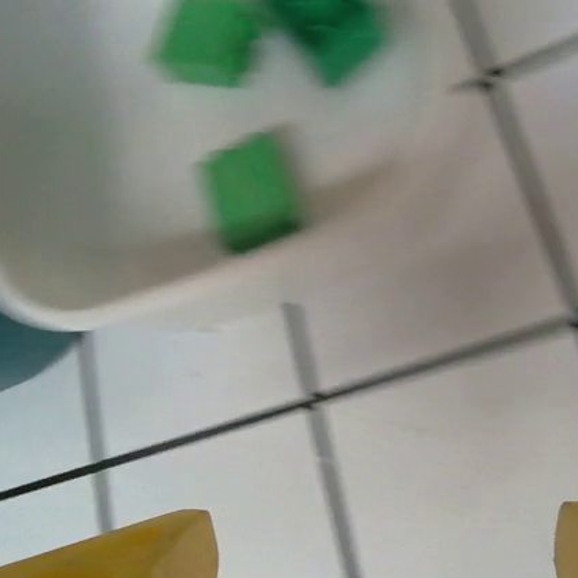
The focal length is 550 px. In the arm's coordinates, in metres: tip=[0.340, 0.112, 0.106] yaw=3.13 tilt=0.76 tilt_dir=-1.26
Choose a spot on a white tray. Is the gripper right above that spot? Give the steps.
White tray: pixel (91, 227)
Spot straight below the gripper: (467, 504)
Gap right in the picture ≈ -0.138 m
Gap up in the picture ≈ 0.109 m
Picture right, in the arm's axes = (cos(yaw), sin(yaw)) = (cos(3.13), sin(3.13)) = (-1.000, 0.012)
Picture up, in the arm's axes = (-sin(yaw), cos(yaw)) = (-0.012, -1.000)
Move = gap right × picture right + gap up × picture up = -0.138 × (-1.000, 0.012) + 0.109 × (-0.012, -1.000) = (0.137, -0.111) m
Target = tip + move = (0.340, 0.112) + (0.137, -0.111) = (0.477, 0.001) m
Distance to move = √(0.137² + (-0.111)²) = 0.176 m
Lined up (within 0.02 m)? 0.176 ≥ 0.02, so no
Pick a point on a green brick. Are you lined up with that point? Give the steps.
Green brick: pixel (208, 40)
Spot straight below the gripper: (467, 504)
Gap right in the picture ≈ -0.091 m
Gap up in the picture ≈ 0.188 m
Picture right, in the arm's axes = (cos(yaw), sin(yaw)) = (cos(3.13), sin(3.13)) = (-1.000, 0.012)
Picture up, in the arm's axes = (-sin(yaw), cos(yaw)) = (-0.012, -1.000)
Move = gap right × picture right + gap up × picture up = -0.091 × (-1.000, 0.012) + 0.188 × (-0.012, -1.000) = (0.089, -0.189) m
Target = tip + move = (0.340, 0.112) + (0.089, -0.189) = (0.429, -0.077) m
Distance to move = √(0.089² + (-0.189)²) = 0.209 m
Lined up (within 0.02 m)? 0.209 ≥ 0.02, so no
